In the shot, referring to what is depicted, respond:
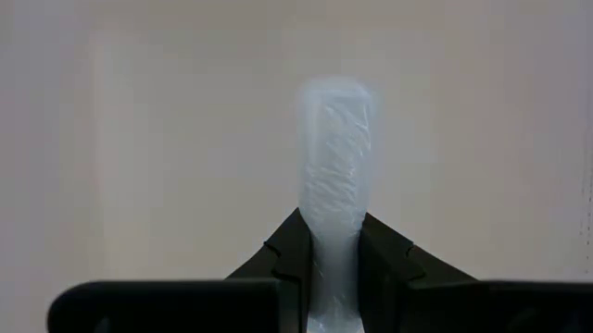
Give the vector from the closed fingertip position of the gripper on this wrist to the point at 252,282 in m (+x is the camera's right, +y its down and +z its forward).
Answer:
(-0.016, -0.005, -0.073)

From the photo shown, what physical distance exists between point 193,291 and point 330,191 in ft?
0.186

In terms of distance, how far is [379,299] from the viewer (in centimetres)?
7.1

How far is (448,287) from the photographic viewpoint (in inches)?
1.72

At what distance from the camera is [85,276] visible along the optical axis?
0.279 meters

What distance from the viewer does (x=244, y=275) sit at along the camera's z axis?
0.198 feet

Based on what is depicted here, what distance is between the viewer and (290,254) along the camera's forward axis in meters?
0.069

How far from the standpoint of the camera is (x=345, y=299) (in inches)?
3.43

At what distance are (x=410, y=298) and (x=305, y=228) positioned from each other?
1.41 inches

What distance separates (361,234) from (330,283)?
0.018 m

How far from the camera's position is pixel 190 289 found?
0.114 feet

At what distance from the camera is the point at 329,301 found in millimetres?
87

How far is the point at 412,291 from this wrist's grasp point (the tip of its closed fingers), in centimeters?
5.6

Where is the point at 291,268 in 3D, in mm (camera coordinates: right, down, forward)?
(-1, 21, 63)

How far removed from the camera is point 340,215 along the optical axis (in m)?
0.086

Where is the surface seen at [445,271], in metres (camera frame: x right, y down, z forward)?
(0.030, 0.021, 0.061)

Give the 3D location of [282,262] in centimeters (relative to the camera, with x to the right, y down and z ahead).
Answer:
(-0.3, 2.0, 6.5)

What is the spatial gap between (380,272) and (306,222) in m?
0.027

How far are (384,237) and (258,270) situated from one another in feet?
0.116

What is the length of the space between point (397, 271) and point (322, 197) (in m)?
0.031
